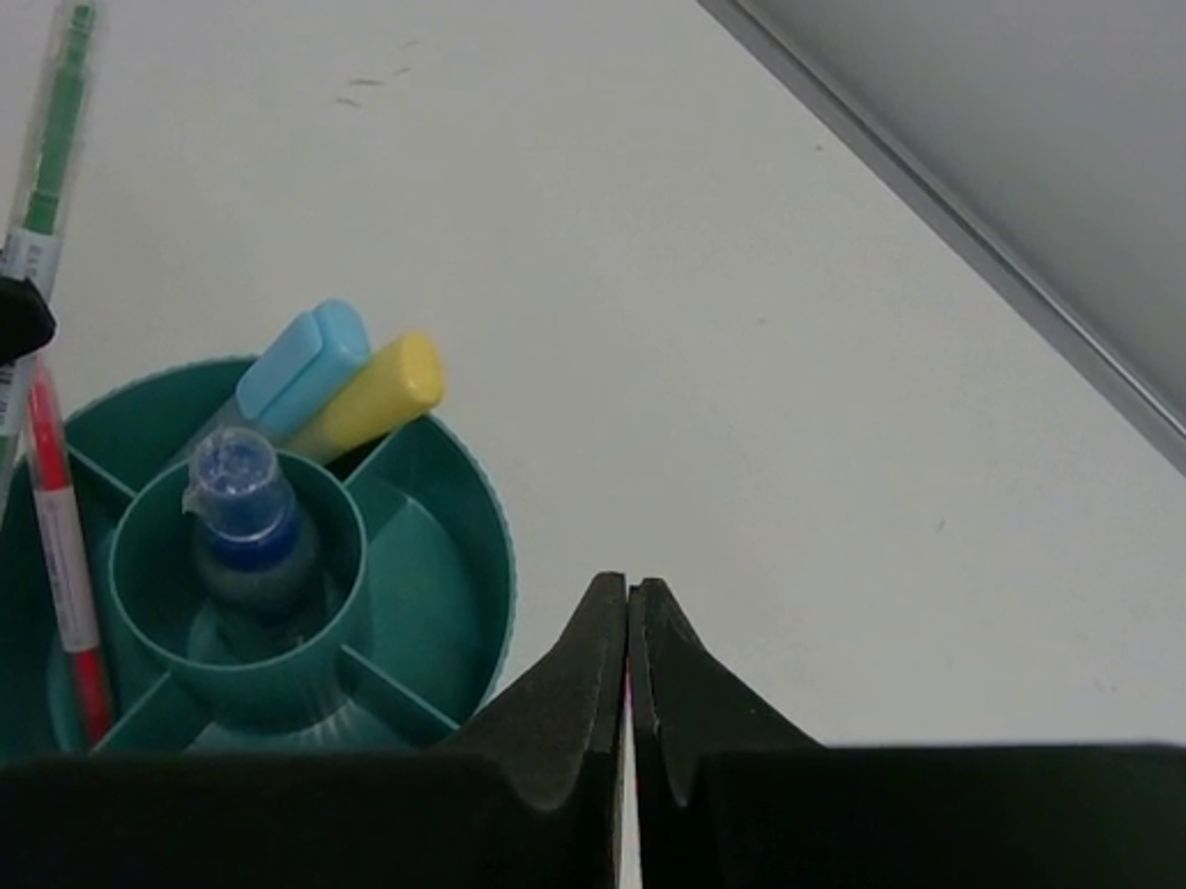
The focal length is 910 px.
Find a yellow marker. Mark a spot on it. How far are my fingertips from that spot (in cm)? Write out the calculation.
Where the fingertips would meet: pixel (626, 601), depth ≈ 14.9 cm
Yellow marker: pixel (404, 378), depth ≈ 25.6 cm
Forward = object depth − fingertip depth = 25.6 − 14.9 = 10.7 cm
Right of the fingertips ≈ -6.5 cm
Down from the fingertips ≈ -4.7 cm
Distance = √(forward² + right² + down²) = √(10.7² + (-6.5)² + (-4.7)²) = 13.4 cm
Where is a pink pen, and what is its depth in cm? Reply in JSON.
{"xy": [61, 528], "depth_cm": 24.3}
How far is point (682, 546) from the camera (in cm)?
39.3
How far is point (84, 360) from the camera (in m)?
0.362
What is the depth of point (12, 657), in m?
0.250
